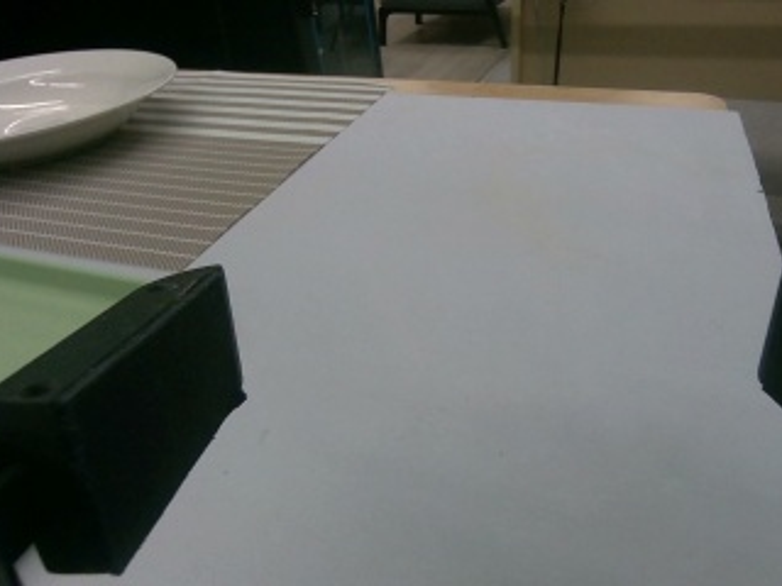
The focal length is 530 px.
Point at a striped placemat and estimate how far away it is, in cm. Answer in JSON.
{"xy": [133, 201], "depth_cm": 31.5}
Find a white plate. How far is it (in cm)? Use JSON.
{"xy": [35, 103], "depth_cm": 43.1}
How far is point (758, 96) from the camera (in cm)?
137.0
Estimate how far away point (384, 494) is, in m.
0.160
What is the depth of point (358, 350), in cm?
20.9
